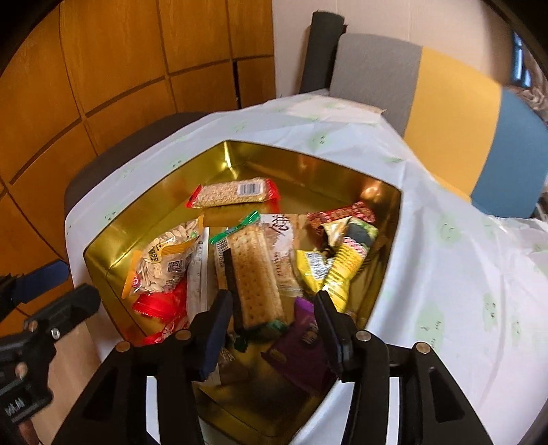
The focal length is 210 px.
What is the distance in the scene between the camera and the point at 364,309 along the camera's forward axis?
149 mm

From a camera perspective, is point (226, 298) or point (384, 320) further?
point (384, 320)

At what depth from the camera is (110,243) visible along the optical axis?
0.207m

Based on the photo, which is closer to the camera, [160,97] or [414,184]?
[414,184]

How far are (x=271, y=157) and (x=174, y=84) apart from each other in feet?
2.540

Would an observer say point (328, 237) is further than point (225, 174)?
No

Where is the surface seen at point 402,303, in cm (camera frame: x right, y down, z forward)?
(13.3, 6.5, 17.7)

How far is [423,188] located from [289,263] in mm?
278

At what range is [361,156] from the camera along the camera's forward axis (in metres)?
0.343

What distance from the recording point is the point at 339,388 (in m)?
0.135

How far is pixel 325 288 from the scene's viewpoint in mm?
158

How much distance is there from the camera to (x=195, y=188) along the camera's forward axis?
0.995 feet

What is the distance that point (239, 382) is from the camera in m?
0.142

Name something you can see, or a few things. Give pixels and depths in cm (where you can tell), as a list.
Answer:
- long cracker pack [255, 274]: 16.5 cm
- gold tin [384, 240]
- cloth-covered bench [445, 260]: 19.9 cm

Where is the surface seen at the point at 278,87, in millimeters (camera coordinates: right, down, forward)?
(42, -1039, 1175)

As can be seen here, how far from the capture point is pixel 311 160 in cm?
25.6

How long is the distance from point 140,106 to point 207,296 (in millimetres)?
851

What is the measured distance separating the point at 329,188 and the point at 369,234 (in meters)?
0.099
